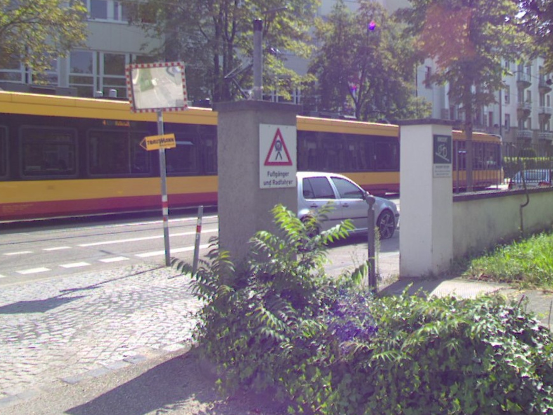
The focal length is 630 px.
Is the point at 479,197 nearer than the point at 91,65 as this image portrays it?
Yes

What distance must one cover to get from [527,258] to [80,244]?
9107 mm

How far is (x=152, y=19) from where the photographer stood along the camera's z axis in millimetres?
33474

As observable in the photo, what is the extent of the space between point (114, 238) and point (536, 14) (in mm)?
24987

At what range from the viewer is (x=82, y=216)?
17237 mm

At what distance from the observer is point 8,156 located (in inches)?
715

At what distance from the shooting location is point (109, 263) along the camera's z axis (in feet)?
36.7

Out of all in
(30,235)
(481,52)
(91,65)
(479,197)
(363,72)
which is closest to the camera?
(479,197)

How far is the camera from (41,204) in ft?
53.6

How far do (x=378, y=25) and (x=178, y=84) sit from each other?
3547 cm

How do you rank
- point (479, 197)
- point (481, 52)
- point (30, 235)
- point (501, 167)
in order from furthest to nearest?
point (481, 52) > point (30, 235) > point (501, 167) > point (479, 197)

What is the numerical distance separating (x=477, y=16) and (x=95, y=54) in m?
25.5

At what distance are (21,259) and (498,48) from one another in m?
14.4

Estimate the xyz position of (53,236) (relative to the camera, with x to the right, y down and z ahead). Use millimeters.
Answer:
(-5143, 611, 15280)

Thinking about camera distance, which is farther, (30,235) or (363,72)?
(363,72)

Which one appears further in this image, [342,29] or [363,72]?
[363,72]

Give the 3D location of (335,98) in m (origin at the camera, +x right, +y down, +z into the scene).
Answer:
(3.73, -6.66, 38.91)

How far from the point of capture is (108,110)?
17.6 m

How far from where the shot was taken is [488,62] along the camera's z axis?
710 inches

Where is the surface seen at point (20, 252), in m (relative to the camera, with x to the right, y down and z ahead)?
(-4.74, 0.79, 12.34)

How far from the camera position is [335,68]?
38501 millimetres

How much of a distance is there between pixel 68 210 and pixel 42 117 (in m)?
2.40

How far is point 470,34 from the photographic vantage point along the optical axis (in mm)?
17041
